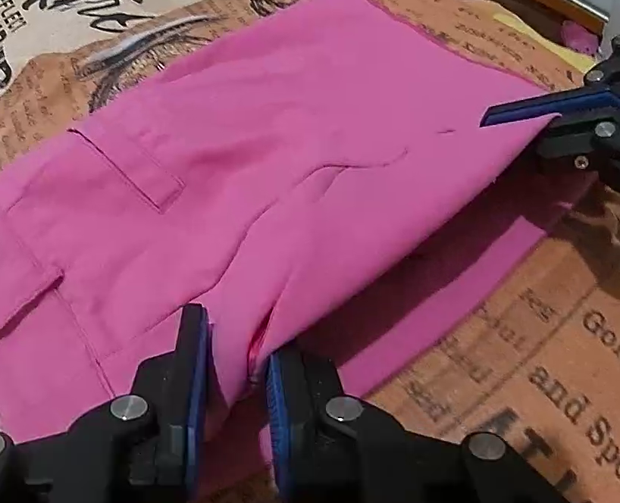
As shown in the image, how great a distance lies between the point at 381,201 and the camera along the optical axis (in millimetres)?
152

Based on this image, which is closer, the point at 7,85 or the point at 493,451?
the point at 493,451

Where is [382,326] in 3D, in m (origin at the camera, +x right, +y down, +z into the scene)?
(0.023, 0.024, 0.145)

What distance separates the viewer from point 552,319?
138 millimetres

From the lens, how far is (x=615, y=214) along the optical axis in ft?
0.572

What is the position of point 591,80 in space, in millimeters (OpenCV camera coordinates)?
(104, -57, 137)

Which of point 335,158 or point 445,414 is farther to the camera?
point 335,158

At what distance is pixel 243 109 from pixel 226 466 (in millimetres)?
172

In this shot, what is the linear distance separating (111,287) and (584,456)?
0.546 feet

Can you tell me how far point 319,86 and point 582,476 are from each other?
8.98 inches

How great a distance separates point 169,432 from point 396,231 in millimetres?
92

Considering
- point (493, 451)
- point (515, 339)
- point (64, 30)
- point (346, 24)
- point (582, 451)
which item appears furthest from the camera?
point (64, 30)

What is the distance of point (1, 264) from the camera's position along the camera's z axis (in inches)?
6.53

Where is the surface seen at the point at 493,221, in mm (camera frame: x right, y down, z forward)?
(70, -10, 167)

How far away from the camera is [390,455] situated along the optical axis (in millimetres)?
72

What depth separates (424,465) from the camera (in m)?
0.075

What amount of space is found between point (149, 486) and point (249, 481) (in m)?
0.063

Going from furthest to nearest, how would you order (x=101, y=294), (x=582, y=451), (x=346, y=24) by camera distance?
(x=346, y=24) > (x=101, y=294) > (x=582, y=451)

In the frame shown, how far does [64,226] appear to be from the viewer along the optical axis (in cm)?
17.7

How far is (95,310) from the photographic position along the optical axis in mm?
153

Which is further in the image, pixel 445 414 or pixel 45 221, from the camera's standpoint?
pixel 45 221

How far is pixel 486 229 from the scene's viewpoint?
165 mm

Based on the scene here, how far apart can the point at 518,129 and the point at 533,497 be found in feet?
0.387
